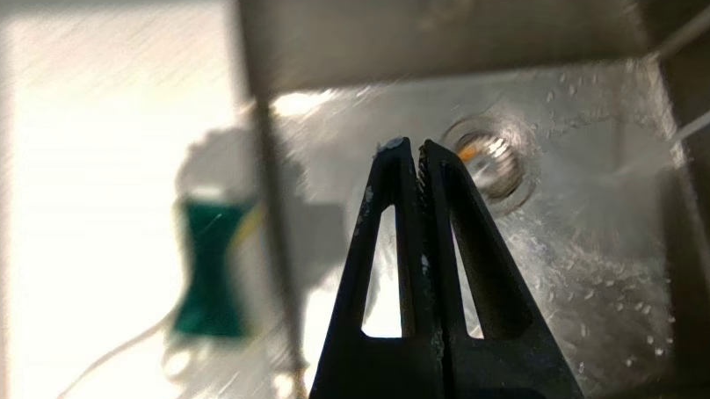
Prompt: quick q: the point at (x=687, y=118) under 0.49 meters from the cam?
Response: Nope.

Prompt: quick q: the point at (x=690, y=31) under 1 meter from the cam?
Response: Yep.

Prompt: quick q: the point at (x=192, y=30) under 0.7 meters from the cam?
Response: Yep.

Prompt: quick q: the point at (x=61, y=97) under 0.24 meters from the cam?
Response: Nope.

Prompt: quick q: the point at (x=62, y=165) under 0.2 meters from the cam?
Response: Nope.

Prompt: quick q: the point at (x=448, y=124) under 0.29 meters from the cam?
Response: Nope.

